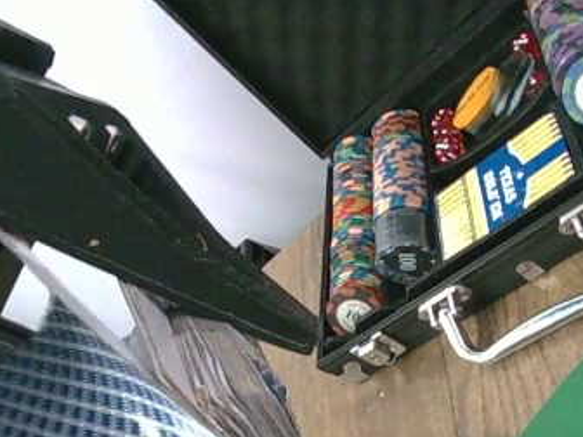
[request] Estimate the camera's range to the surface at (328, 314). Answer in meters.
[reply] That's 0.437 meters.
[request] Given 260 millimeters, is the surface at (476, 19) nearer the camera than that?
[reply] Nope
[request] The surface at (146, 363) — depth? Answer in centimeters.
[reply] Roughly 10.7 centimeters.
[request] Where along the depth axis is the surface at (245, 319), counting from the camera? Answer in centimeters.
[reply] 13.3 centimeters.
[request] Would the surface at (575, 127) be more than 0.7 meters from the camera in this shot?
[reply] Nope
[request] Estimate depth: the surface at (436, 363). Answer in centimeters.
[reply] 38.8 centimeters or so.
